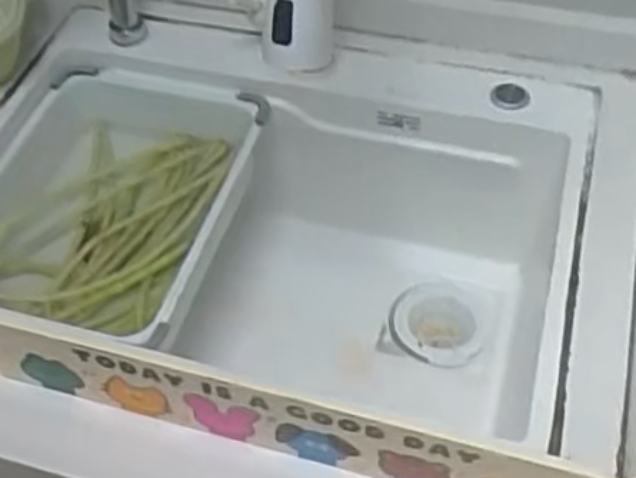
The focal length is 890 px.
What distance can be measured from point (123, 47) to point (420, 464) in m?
0.577

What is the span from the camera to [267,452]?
65.2cm

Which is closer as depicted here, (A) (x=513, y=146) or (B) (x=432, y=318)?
(A) (x=513, y=146)

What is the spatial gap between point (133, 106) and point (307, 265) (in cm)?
27.3

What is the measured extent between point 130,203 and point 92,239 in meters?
0.058

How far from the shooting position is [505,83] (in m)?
0.920

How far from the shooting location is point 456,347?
0.972 metres

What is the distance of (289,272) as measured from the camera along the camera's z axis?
3.466 ft

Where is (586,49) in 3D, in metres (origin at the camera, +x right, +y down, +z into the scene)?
(0.263, -0.186, 0.891)

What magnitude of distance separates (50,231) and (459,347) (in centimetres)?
45.1

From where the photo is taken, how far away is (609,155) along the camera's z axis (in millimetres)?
950

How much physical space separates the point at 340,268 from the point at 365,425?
47.1 centimetres

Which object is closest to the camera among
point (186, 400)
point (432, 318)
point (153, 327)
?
point (186, 400)

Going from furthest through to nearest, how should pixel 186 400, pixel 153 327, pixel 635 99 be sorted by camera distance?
pixel 635 99
pixel 153 327
pixel 186 400

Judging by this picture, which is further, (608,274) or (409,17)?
(608,274)

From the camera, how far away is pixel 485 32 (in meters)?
0.908

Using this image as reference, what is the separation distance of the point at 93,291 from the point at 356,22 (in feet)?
1.286

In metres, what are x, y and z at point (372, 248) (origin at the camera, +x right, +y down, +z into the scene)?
(0.063, 0.011, 1.039)

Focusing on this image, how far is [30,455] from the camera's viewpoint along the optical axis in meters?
0.637

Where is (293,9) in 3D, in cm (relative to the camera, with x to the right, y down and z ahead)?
(-1.7, -16.3, 63.4)

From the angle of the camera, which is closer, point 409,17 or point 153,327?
point 153,327

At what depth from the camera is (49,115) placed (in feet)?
3.110

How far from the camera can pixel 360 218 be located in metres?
1.021
